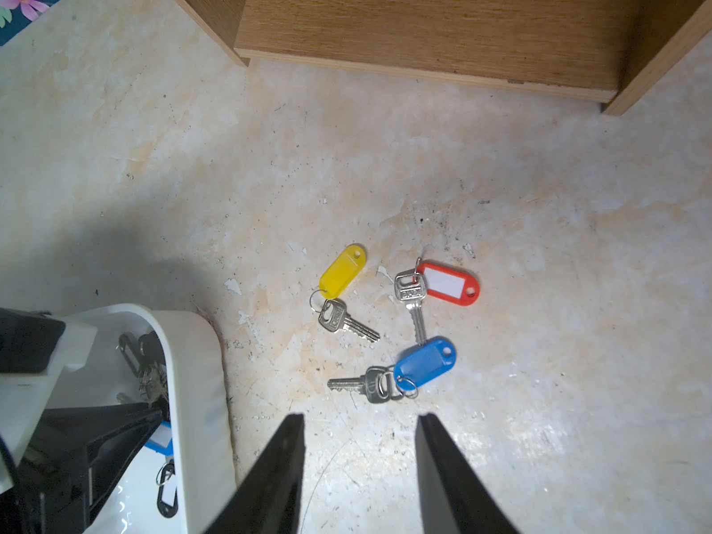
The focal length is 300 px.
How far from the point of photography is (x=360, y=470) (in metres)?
0.23

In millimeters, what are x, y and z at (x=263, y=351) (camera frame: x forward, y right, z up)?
(263, -82, -69)

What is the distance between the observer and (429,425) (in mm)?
89

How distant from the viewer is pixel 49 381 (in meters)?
0.17

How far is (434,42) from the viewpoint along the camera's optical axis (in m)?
0.22

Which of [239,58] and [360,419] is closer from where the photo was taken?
[360,419]

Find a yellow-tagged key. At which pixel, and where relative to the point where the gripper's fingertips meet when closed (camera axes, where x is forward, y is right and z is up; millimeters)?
(342, 271), offset (149, -9, 46)

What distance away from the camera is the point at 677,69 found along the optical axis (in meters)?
0.20

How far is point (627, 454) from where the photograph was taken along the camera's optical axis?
7.58 inches

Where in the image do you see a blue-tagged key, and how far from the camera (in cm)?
[424,362], 22.3 cm

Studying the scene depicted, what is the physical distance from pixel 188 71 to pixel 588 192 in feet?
1.23

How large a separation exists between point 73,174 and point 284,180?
287mm

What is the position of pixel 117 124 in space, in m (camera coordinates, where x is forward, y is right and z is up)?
(0.329, -0.271, 0.151)

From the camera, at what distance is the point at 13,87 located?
0.39m

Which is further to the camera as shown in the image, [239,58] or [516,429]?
[239,58]

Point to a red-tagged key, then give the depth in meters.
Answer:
(447, 284), 0.224 meters

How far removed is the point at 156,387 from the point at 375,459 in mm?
206

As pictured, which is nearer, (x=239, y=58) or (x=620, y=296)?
(x=620, y=296)

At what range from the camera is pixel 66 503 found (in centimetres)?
18.6

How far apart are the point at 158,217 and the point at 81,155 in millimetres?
146
